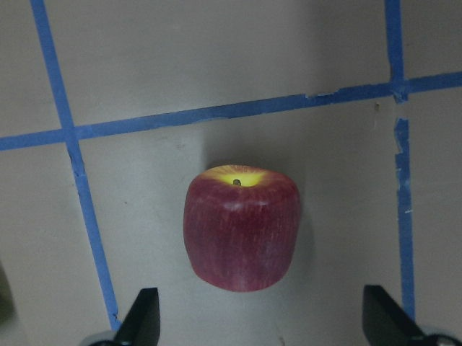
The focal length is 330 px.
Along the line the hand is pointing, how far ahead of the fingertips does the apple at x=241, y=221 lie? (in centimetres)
2.6 cm.

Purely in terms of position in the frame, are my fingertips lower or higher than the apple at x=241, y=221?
Lower.

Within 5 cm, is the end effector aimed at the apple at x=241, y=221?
Yes.

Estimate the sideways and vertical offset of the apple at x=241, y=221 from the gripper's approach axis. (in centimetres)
Left: 0.8 cm / up: 2.9 cm.

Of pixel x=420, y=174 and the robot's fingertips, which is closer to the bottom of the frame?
The robot's fingertips.

